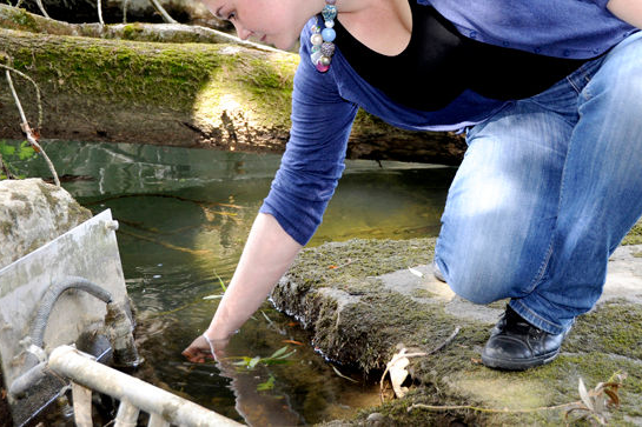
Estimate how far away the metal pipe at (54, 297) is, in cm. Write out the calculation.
Edge pixels: (28, 344), (108, 291)
True size ≈ 22.3 cm
Size in the image = √((108 - 28)² + (344 - 291)²) = 96 px
Focal length ≈ 810 px
Distance = focal length · true size / size in the image = 810 · 22.3 / 96 = 188.2 cm
